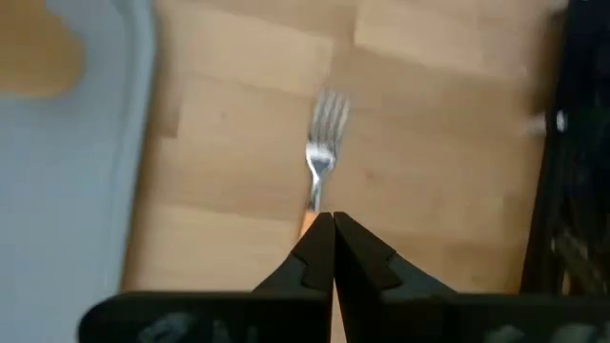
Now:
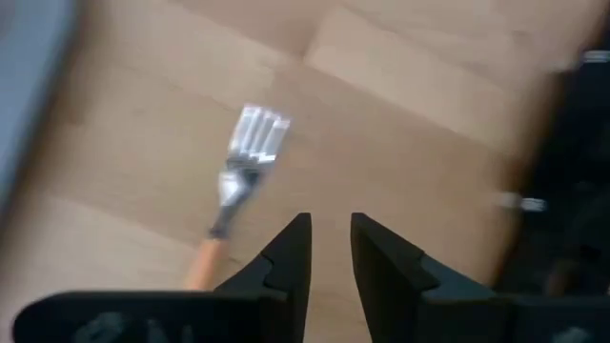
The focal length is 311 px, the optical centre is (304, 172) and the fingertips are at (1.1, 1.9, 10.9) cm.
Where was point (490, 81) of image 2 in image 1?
[498, 27]
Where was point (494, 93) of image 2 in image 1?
[503, 35]
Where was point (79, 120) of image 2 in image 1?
[172, 133]
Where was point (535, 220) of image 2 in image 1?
[561, 136]
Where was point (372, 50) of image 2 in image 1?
[404, 21]
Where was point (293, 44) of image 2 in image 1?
[340, 29]
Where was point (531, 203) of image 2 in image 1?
[560, 117]
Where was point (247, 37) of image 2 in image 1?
[301, 31]
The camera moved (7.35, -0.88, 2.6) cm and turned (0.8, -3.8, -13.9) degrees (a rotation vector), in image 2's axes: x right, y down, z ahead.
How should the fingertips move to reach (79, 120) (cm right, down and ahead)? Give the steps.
In image 1: (172, 133)
Lens distortion: small
Without the rotation = (172, 133) rotated by (-0.8, 3.8, 13.9) degrees = (208, 111)
Parallax in x = 208 - 79 = 129 px
Pixels from centre = 208 - 304 = -96 px
Depth = (focal length * move right - pixels from centre * move ahead) / parallax = (311 * 7.35 - (-96) * 2.6) / 129 = (2285.85 - (-249.6)) / 129 = 2535.45 / 129 = 19.7 cm
Right of the camera: about -14.5 cm
Down from the camera: about -3.4 cm
From the fingertips = (right, down, depth) - fingertips = (-14.5, -3.4, 19.7) - (1.1, 1.9, 10.9) = (-15.6, -5.3, 8.8) cm
Between the fingers? no
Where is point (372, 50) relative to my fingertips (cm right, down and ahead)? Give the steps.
In image 1: (404, 21)
Lens distortion: small
Without the rotation = (404, 21) rotated by (-0.8, 3.8, 13.9) degrees = (460, 54)
Parallax in x = 460 - 372 = 88 px
Pixels from centre = 460 - 304 = 156 px
Depth = (focal length * move right - pixels from centre * move ahead) / parallax = (311 * 7.35 - 156 * 2.6) / 88 = (2285.85 - 405.6) / 88 = 1880.25 / 88 = 21.4 cm
Right of the camera = (x - centre x) * depth / focal length = (372 - 304) * 21.4 / 311 = 4.7 cm
Down from the camera = (y - centre y) * depth / focal length = (50 - 172) * 21.4 / 311 = -8.4 cm
From the fingertips = (right, down, depth) - fingertips = (4.7, -8.4, 21.4) - (1.1, 1.9, 10.9) = (3.6, -10.3, 10.5) cm
Between the fingers? no
